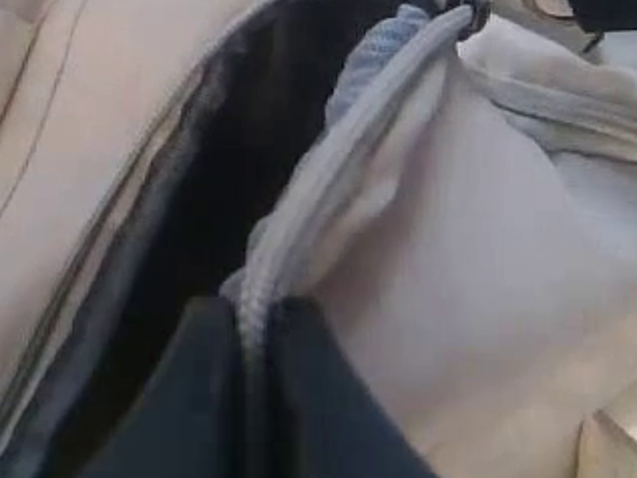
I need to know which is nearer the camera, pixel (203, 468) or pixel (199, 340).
pixel (203, 468)
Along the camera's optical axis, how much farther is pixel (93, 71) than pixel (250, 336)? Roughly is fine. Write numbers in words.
one hundred thirty millimetres
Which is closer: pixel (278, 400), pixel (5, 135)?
pixel (278, 400)
